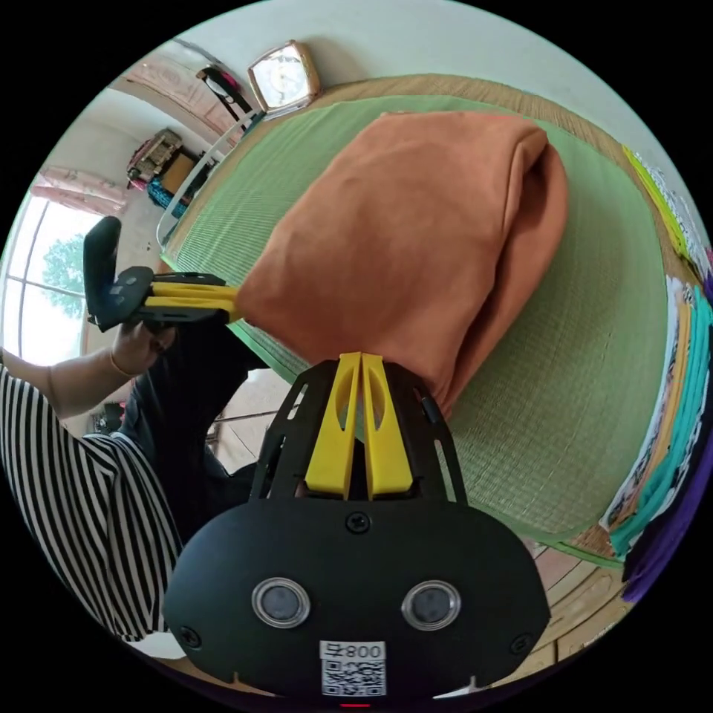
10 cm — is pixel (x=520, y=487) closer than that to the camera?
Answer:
Nope.
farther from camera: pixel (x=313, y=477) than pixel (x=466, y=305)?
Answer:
Nope.
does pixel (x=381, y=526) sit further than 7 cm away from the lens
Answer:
Nope.
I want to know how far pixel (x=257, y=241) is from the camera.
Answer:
Looks like 33.9 cm.
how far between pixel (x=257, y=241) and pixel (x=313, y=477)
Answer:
Approximately 43.2 cm.
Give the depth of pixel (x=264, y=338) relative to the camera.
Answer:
Pixel (x=264, y=338) sits about 27.8 cm away.
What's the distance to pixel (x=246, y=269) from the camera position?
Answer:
I'd estimate 33.1 cm.
